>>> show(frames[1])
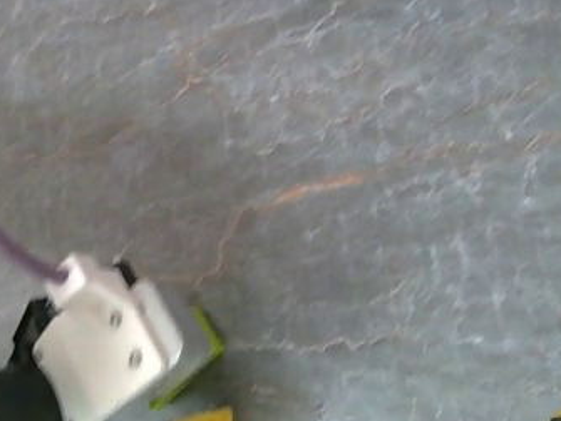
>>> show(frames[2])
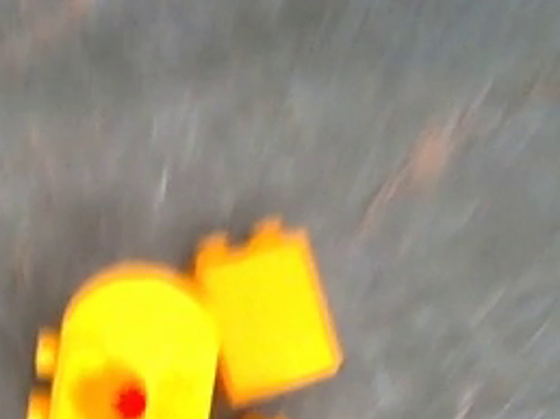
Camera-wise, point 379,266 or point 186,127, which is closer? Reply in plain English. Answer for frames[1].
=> Looking at point 379,266 and point 186,127, what sits nearer the lens is point 379,266.
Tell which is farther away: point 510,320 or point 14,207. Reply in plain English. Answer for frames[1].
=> Of point 510,320 and point 14,207, the more distant from the viewpoint is point 14,207.
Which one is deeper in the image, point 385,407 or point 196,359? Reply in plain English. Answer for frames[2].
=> Of point 196,359 and point 385,407, the more remote from the camera is point 385,407.
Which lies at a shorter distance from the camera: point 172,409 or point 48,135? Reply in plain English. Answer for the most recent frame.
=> Comparing point 172,409 and point 48,135, the smaller distance from the camera belongs to point 172,409.
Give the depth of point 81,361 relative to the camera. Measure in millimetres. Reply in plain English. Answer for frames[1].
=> The distance between the lens and point 81,361 is 289 millimetres.
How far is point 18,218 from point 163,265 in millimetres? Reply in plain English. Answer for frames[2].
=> The estimated distance from point 163,265 to point 18,218 is 42 millimetres.
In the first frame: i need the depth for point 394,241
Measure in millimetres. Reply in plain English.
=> Point 394,241 lies at roughly 336 millimetres from the camera.
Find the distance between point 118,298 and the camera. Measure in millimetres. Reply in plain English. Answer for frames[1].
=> The camera's distance to point 118,298 comes out to 275 millimetres.
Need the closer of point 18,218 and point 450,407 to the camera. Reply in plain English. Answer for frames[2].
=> Comparing point 18,218 with point 450,407, the nearer to the camera is point 18,218.
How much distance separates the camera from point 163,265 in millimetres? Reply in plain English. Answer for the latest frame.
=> The estimated depth of point 163,265 from the camera is 236 millimetres.
